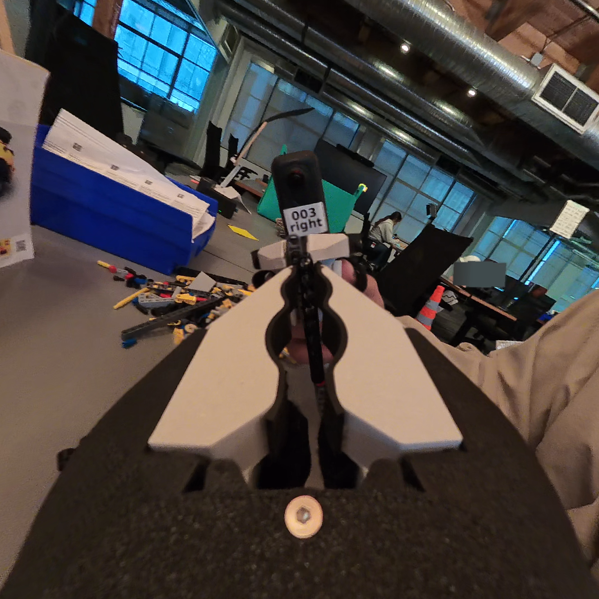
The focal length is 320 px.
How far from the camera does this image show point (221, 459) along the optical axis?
0.06 meters

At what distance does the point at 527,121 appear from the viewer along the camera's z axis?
339.2 cm

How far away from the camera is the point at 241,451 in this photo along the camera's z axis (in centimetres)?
6.7

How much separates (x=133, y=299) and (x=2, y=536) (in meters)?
0.25

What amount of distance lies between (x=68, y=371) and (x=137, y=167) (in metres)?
0.44

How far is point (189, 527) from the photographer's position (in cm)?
4.9

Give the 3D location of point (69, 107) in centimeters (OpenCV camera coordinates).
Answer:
(-78.4, -65.4, 110.2)

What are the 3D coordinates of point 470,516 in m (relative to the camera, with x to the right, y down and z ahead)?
(0.027, 0.034, 0.049)

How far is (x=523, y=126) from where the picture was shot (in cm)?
430.4

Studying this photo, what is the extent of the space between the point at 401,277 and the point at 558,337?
3.457 ft

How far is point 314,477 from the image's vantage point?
26.6cm

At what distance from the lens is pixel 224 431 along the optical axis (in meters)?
0.07

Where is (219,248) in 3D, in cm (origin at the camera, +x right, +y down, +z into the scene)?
(-17.7, -11.5, 71.4)

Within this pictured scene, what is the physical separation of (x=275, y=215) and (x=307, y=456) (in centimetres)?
129.3

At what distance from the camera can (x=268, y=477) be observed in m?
0.23

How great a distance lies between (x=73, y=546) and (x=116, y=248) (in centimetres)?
47.6

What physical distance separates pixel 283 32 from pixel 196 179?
4.92 metres

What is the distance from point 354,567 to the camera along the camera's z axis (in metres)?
0.04
